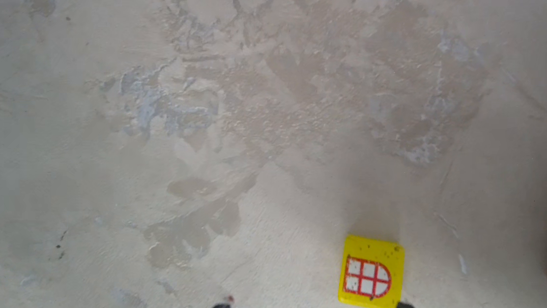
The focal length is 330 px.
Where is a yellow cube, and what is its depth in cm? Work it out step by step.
Location: (372, 260)
Opposite edges: (342, 269), (402, 278)
Apparent span = sqrt((402 - 342)^2 + (278 - 269)^2) = 61 px
Real span: about 2.8 cm
Depth = focal length * real span / apparent span = 330 * 2.8 / 61 = 15.1 cm
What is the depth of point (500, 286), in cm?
16.9
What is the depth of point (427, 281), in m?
0.173
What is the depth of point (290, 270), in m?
0.182
